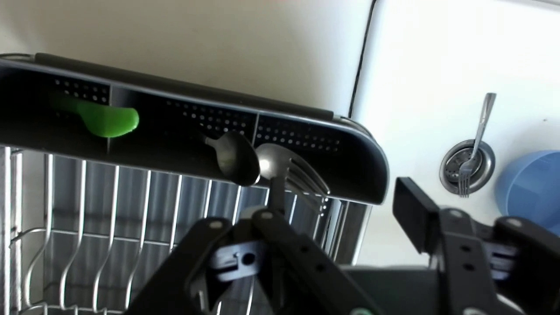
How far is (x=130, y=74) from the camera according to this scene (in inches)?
8.62

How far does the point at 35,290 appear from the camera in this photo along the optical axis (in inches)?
13.31

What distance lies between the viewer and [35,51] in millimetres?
327

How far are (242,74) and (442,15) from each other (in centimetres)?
38.4

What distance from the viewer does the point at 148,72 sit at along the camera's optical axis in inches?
13.52

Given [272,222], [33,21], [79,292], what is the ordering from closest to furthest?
[272,222] → [33,21] → [79,292]

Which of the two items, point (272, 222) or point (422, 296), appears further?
point (272, 222)

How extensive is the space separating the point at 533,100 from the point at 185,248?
2.348 feet

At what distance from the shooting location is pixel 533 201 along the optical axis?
64.2 cm

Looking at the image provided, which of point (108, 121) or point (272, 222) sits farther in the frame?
point (108, 121)

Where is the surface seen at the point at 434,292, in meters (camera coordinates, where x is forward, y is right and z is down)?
(0.087, 0.041, 0.036)

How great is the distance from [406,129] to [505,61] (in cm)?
20.7

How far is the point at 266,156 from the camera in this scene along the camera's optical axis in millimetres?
216

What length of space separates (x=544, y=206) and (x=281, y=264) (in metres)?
0.764

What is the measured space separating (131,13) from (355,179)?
0.911 feet

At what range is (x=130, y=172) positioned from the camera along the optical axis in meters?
0.331

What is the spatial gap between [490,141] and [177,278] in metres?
0.682

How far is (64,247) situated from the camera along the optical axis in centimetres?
33.8

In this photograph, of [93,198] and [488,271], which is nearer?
[488,271]

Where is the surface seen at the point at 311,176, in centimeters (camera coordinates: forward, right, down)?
(22.5, 2.0, 1.2)

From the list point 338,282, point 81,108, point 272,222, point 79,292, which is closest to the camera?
point 338,282

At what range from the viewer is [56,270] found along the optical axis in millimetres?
342

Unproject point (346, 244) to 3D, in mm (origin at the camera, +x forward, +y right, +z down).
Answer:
(310, 62, 82)
